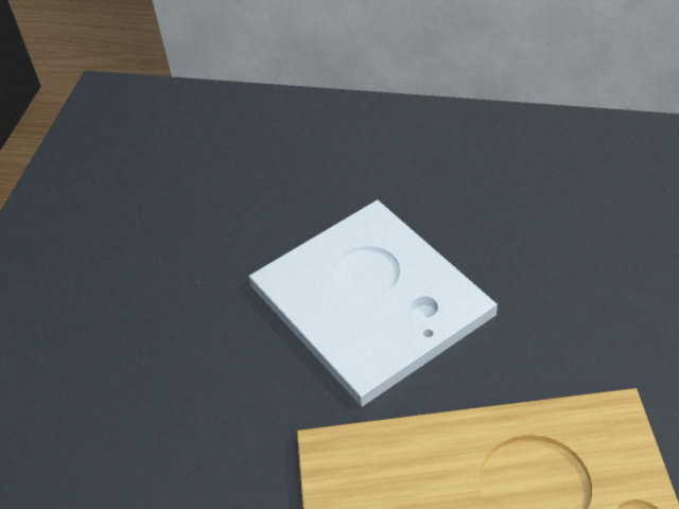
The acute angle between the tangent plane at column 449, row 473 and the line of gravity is 90°.
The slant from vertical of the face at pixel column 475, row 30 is 0°.
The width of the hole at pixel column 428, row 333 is 0.6 centimetres.
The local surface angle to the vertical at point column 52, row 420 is 90°.
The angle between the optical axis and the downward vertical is 42°.
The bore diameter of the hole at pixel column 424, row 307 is 1.6 centimetres.
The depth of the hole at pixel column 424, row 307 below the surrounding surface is 0.9 centimetres.
